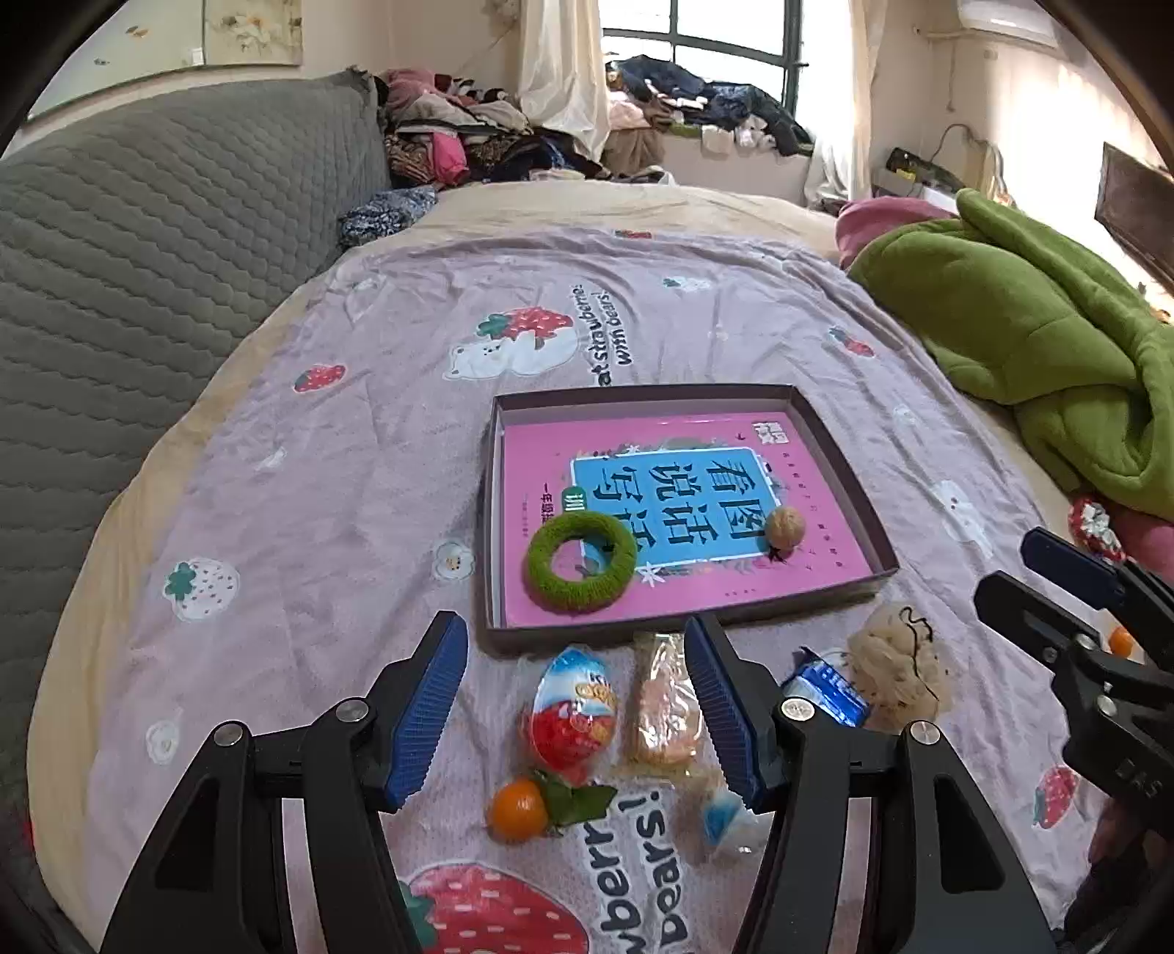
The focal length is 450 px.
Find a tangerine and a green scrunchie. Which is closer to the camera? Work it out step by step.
Tangerine: pixel (515, 816), depth: about 19.0 cm
Green scrunchie: pixel (588, 594), depth: about 28.6 cm
Depths: 19.0 < 28.6
Closer: tangerine
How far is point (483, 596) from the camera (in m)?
0.300
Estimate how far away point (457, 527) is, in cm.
33.6
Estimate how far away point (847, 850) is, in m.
0.170
